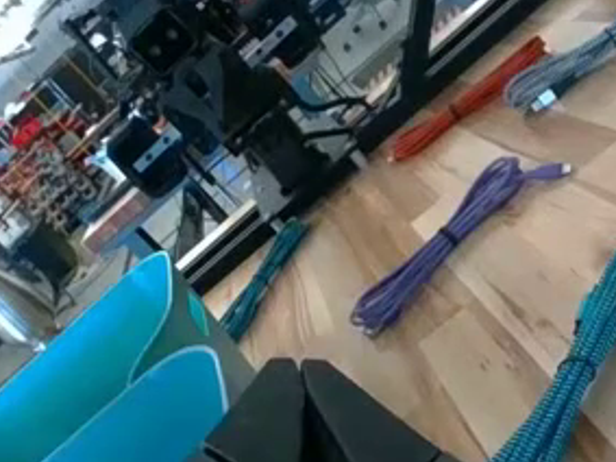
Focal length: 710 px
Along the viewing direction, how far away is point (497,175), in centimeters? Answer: Around 53.4 cm
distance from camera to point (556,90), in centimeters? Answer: Around 58.2 cm
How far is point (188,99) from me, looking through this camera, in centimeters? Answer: Around 58.5 cm
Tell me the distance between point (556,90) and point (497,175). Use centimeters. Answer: Around 10.2 cm
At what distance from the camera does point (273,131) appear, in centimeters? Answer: Around 75.1 cm
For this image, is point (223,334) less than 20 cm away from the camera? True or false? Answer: False
